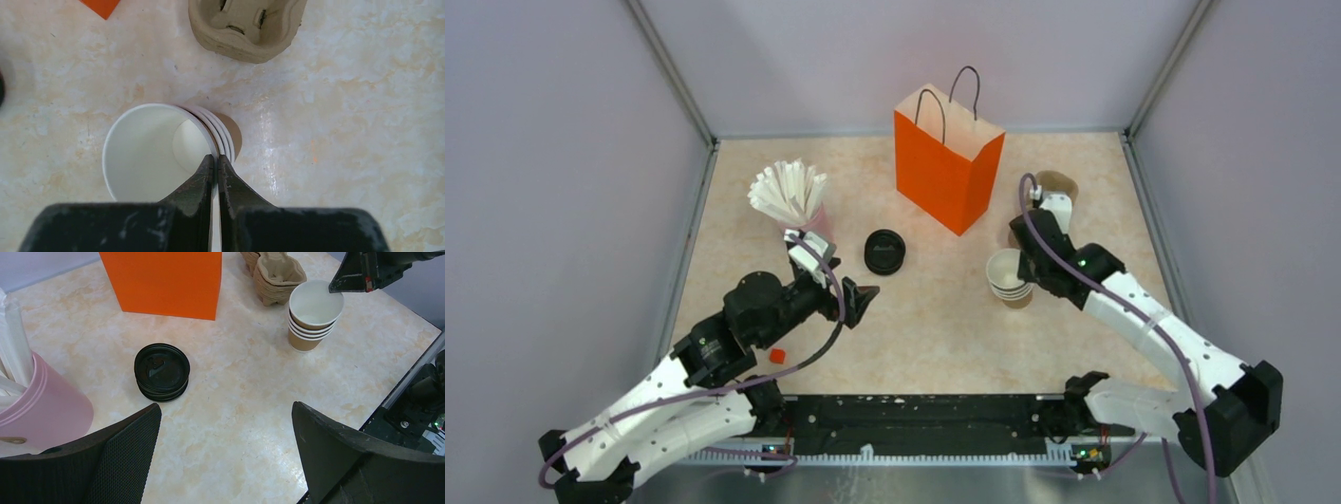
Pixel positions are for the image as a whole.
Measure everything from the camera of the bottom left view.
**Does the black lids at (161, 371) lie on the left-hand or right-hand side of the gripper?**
left

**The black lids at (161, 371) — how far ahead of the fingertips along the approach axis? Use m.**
around 0.181 metres

